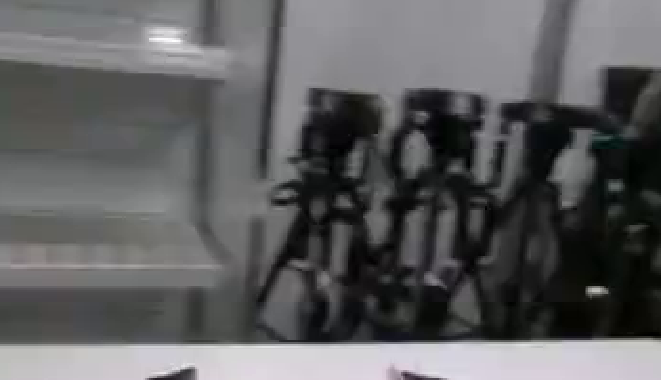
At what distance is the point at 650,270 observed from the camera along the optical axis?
4.993 feet

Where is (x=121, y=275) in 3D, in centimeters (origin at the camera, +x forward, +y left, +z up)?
(101.2, 34.9, -14.3)

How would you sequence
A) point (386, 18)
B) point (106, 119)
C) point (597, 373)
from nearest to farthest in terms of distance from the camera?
point (597, 373)
point (106, 119)
point (386, 18)

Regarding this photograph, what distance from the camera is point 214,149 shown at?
133.8 cm

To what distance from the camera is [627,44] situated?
2106mm

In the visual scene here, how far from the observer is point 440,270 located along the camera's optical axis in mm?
1614

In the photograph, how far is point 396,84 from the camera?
71.12 inches

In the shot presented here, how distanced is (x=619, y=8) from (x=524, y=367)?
66.67 inches

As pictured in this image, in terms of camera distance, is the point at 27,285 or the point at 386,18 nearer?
the point at 27,285

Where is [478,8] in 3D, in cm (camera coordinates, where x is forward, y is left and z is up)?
(187.5, -40.9, 50.9)

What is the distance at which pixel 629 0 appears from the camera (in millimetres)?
2072

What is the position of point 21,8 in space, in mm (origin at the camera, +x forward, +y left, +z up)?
(1261, 638, 376)

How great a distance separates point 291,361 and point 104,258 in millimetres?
564

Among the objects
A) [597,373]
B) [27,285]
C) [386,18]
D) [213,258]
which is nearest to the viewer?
[597,373]

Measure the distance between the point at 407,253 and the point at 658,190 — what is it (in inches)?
23.51

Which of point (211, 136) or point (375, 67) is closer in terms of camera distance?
point (211, 136)

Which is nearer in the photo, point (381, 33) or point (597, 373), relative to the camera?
point (597, 373)

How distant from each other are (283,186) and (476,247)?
0.528 metres

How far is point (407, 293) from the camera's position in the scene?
4.590 feet

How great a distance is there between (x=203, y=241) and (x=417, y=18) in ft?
3.032

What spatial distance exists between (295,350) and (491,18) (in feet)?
4.916

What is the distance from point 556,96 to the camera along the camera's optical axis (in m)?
2.025

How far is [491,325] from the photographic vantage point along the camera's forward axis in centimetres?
159.9
